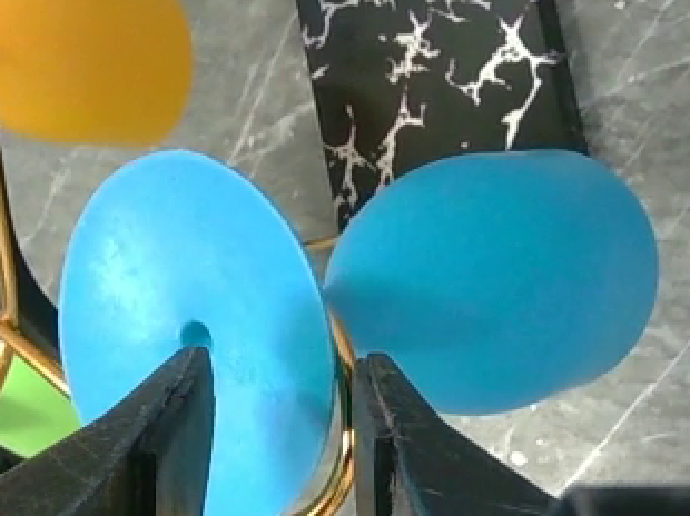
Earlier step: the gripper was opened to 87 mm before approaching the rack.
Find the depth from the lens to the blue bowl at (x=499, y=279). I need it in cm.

21.6

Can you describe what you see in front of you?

Two rounded blue items sit side by side over a grey, marble-patterned surface, with gold-coloured wire around them. A black item with white veins is at the top, an orange rounded item is in the upper left corner, and a bit of something green shows at the lower left. My dark gripper jaws reach in from the bottom.

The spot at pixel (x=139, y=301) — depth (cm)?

17.5

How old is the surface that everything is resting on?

I can't tell its age from this photo.

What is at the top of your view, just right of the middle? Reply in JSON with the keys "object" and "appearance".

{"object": "flat-looking, straight-edged item, exact identity unclear", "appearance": "black with white marble-like veins"}

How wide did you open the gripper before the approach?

87 mm

